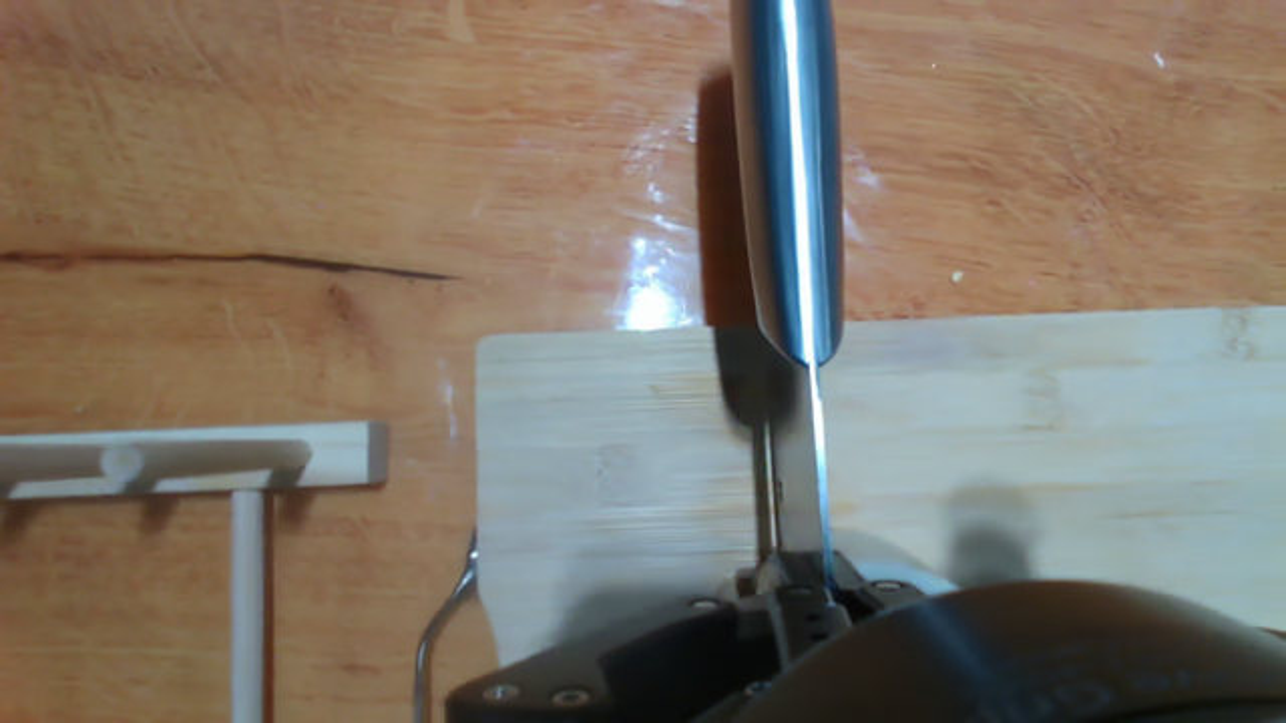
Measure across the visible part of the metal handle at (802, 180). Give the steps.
Actual size ≈ 1.9 cm
Edge pixels: (744, 184), (838, 178)
Apparent size = √((838 − 744)² + (184 − 178)²) = 94 px
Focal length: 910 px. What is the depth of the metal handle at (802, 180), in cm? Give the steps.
Distance = focal length × actual size ÷ apparent size = 910 × 1.9 ÷ 94 = 18.4 cm
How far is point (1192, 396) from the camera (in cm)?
28.1
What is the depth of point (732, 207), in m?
0.31
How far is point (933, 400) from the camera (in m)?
0.28
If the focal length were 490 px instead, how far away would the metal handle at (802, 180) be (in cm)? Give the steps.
Distance = focal length × actual size ÷ apparent size = 490 × 1.9 ÷ 94 = 9.9 cm
